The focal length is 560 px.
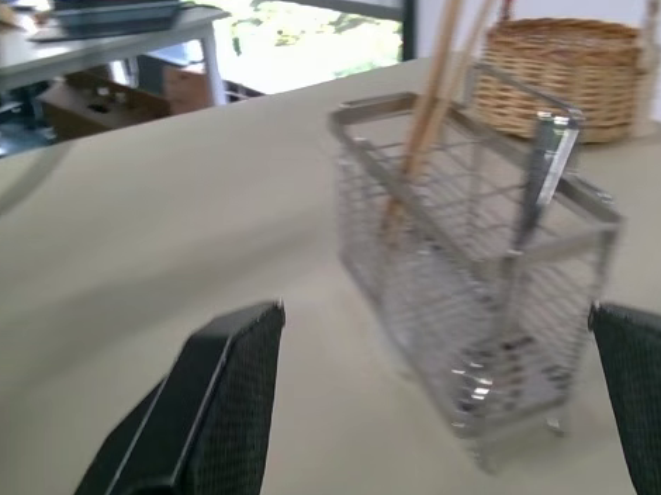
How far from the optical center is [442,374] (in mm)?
343

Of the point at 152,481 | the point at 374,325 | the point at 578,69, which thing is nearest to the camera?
the point at 152,481

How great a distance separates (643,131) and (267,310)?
707 mm

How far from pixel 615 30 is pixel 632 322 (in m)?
0.726

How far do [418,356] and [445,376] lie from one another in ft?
0.088

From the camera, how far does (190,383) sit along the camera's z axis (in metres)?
0.068

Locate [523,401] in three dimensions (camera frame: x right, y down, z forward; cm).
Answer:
(11.1, 8.9, 30.9)

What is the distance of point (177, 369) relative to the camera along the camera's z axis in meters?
0.070

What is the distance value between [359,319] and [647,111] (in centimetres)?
48.0

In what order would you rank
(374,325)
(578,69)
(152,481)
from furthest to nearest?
(578,69), (374,325), (152,481)

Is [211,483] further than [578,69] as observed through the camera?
No

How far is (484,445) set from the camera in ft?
1.003

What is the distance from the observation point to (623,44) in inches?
26.08

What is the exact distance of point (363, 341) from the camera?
387 mm

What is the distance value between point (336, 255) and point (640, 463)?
39.8cm

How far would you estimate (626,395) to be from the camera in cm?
8.5

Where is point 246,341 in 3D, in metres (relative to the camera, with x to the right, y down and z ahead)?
(-0.012, 0.013, 0.078)

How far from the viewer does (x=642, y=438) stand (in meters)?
0.079

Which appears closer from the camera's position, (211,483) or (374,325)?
(211,483)

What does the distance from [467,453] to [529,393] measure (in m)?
0.050

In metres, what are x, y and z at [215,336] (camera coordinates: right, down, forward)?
(-0.015, 0.012, 0.076)

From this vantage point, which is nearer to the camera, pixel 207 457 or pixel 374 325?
pixel 207 457

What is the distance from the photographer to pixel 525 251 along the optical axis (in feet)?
0.780
